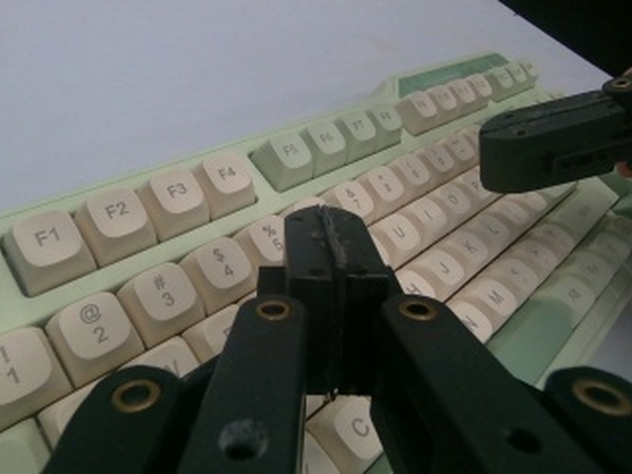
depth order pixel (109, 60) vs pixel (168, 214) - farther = pixel (109, 60)
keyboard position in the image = (153, 198)
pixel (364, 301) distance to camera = 3.0 inches
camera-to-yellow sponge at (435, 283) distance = yellow sponge not visible
